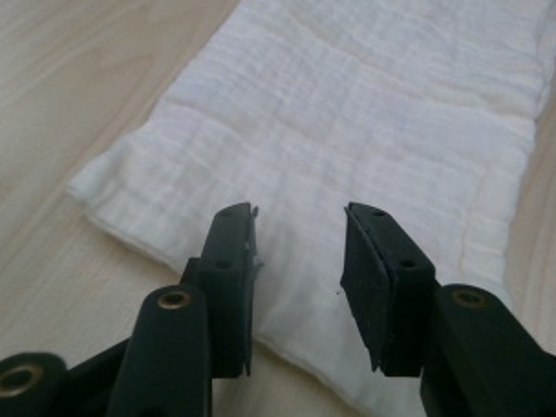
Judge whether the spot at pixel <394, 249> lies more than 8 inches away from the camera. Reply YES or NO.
NO
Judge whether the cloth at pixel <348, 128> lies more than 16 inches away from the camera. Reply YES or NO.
NO
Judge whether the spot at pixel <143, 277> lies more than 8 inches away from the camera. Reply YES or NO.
NO
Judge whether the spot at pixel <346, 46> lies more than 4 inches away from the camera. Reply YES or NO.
YES
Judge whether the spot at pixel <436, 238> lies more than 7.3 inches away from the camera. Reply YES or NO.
NO
